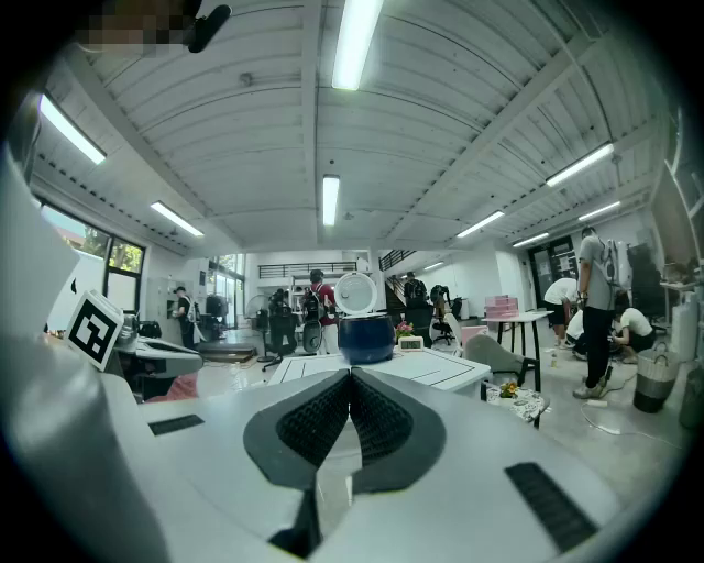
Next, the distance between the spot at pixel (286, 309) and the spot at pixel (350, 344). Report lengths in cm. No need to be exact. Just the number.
233

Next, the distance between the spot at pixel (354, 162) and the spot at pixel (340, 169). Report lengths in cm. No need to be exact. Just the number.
23

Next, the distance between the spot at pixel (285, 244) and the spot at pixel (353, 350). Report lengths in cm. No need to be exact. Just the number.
414

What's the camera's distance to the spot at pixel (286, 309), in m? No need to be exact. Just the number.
2.76

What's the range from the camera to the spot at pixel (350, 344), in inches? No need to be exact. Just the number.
29

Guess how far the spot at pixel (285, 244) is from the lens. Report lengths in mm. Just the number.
4166

